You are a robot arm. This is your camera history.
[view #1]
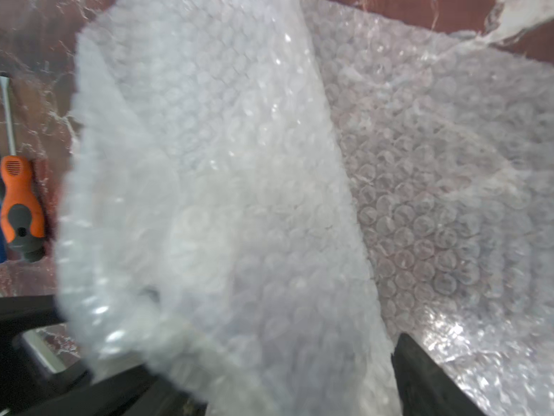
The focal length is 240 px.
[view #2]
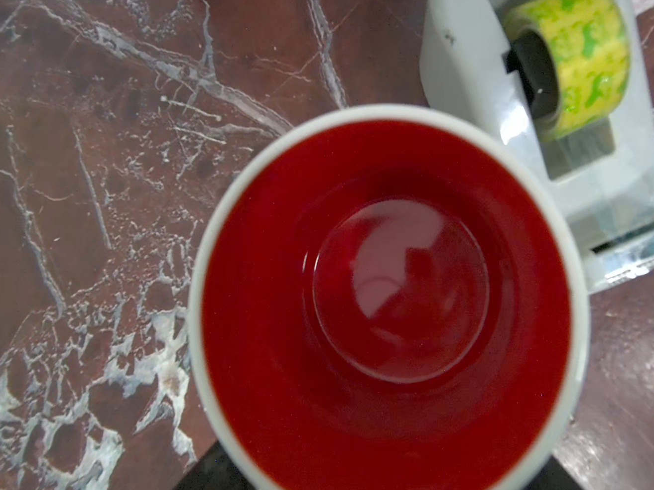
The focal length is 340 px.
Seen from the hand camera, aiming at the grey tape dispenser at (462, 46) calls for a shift up.
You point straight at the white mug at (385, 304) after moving 0.4 cm to the right and 0.3 cm up.
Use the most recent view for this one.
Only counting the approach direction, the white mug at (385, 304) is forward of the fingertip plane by 5.0 cm.
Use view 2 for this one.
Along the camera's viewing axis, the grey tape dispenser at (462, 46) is 10.3 cm out.
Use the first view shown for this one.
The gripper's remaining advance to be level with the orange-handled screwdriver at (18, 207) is 16.7 cm.
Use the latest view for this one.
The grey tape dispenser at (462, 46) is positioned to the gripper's right.
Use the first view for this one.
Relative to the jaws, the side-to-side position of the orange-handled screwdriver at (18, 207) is 30.8 cm to the left.
